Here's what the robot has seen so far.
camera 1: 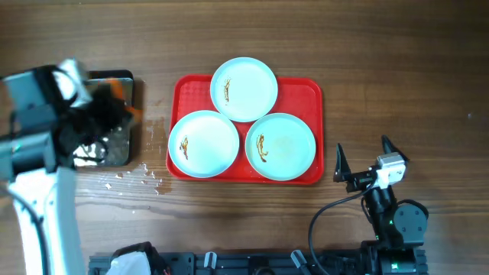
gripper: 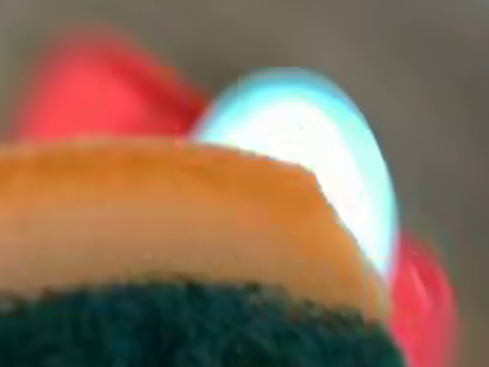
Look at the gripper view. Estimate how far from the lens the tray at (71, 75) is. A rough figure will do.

38cm.

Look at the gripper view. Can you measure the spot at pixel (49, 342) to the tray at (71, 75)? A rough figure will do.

35cm.

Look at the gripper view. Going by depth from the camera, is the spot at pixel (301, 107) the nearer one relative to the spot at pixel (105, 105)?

No.

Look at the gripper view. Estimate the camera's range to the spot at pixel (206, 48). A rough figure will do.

46cm.

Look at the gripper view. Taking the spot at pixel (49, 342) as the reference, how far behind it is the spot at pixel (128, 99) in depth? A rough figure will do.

35cm.

